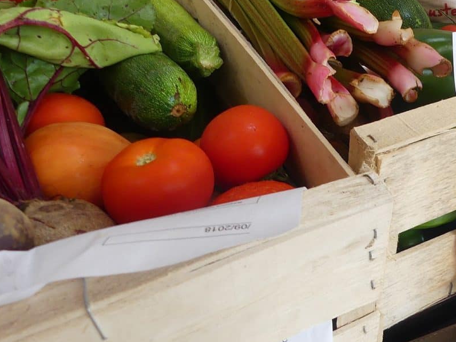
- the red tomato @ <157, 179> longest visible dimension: 10 cm
